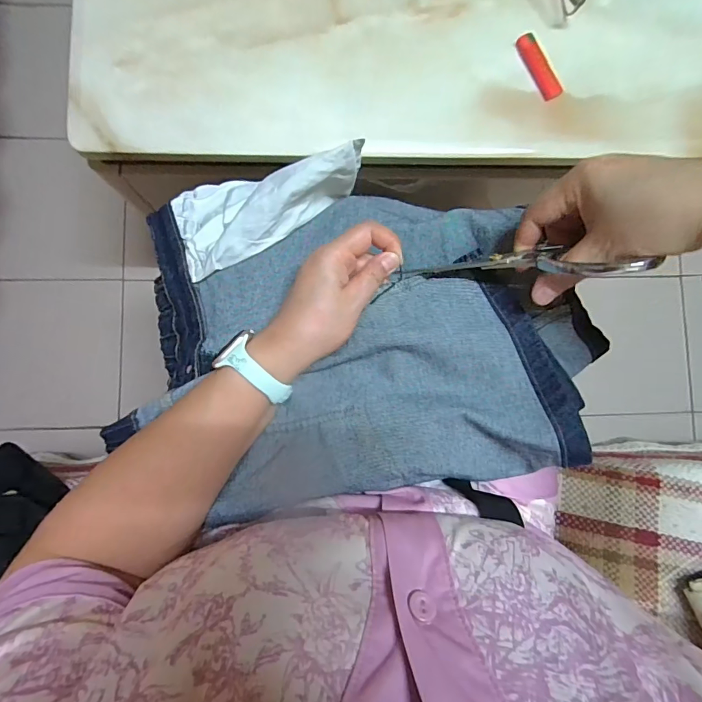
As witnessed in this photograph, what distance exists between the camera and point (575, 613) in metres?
0.220

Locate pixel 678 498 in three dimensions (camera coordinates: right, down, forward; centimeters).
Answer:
(41.5, 18.7, 52.4)

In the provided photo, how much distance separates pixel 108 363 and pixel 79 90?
0.549 meters

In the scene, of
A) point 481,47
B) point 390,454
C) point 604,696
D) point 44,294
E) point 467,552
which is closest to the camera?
point 604,696

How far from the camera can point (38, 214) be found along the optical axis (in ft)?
2.985

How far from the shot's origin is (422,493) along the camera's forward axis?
1.037 ft

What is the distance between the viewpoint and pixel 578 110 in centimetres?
47.2

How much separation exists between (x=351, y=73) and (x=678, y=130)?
0.369 m

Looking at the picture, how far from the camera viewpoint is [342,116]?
1.505ft

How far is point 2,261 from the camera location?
88.9cm

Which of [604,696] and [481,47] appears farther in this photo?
[481,47]

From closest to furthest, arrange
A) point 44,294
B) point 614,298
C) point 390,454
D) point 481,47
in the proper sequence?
point 390,454 < point 481,47 < point 44,294 < point 614,298

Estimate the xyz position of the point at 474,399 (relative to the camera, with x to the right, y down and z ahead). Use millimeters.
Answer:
(98, 39, 332)

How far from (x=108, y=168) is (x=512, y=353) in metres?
0.504

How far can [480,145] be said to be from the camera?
1.524 ft

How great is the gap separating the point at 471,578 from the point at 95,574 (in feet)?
0.799

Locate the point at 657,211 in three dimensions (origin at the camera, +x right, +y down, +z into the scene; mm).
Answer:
(177, -80, 239)

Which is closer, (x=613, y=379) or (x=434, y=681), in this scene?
(x=434, y=681)

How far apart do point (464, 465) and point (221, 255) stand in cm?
26.6

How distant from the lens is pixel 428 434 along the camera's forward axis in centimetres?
31.8

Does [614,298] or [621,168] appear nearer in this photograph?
[621,168]

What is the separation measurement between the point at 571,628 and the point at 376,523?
0.113m

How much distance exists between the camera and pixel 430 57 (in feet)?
1.531
